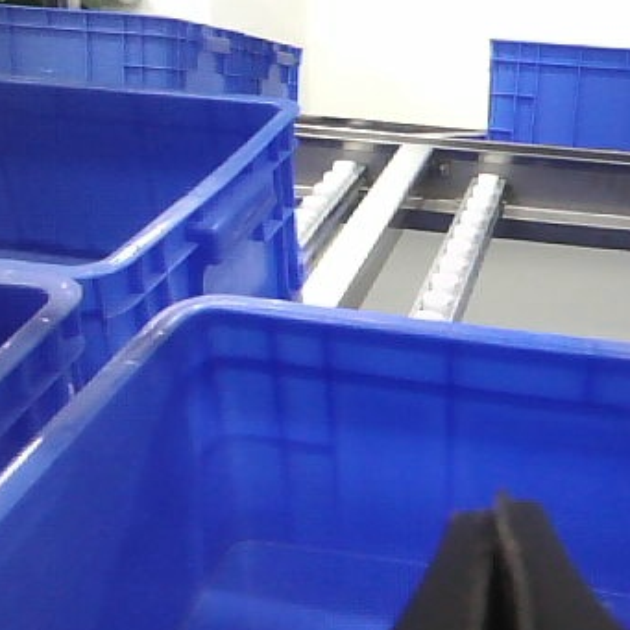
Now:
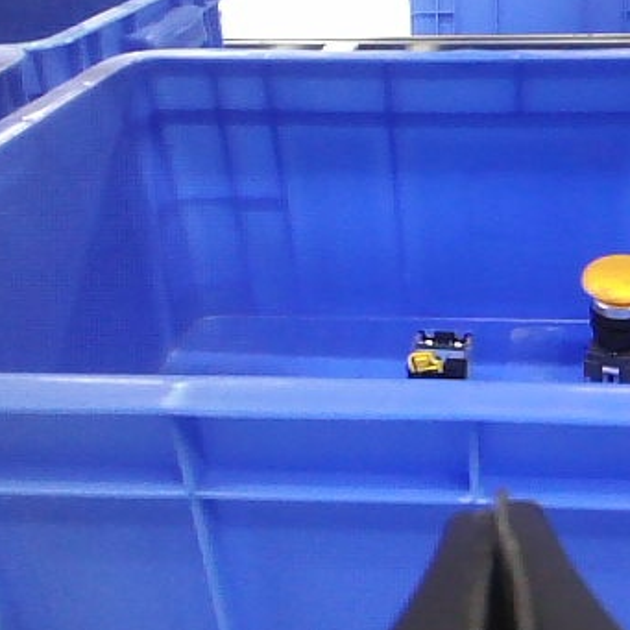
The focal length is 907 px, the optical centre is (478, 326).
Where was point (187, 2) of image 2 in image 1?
[260, 167]
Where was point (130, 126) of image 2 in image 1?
[180, 380]
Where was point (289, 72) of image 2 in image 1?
[349, 337]
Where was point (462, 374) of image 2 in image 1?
out of view
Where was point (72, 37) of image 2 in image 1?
[135, 256]
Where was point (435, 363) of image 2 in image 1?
out of view
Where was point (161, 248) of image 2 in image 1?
[203, 487]
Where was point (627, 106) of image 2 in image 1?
out of view
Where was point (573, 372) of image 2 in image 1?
out of view
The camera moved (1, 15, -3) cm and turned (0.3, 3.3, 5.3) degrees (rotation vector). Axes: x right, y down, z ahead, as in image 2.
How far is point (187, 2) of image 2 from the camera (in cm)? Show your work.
Match in image 1: (260, 167)
Lens distortion: small
Corrected for the turn = (260, 167) rotated by (-0.3, -3.3, -5.3) degrees = (190, 193)
Disparity in y = 193 − 2 = 191 px
Pixels from centre = 193 − 326 = -133 px
Depth = (focal length × move down − pixels from centre × move ahead) ÷ disparity = (907 × 15 − (-133) × (-3)) ÷ 191 = (13605 − 399) ÷ 191 = 13206 ÷ 191 = 69.1 cm
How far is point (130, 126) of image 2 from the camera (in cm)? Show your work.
Match in image 1: (180, 380)
Lens distortion: small
Corrected for the turn = (180, 380) rotated by (-0.3, -3.3, -5.3) degrees = (128, 416)
Disparity in y = 416 − 126 = 290 px
Pixels from centre = 416 − 326 = 90 px
Depth = (focal length × move down − pixels from centre × move ahead) ÷ disparity = (907 × 15 − 90 × (-3)) ÷ 290 = (13605 − (-270)) ÷ 290 = 13875 ÷ 290 = 47.8 cm
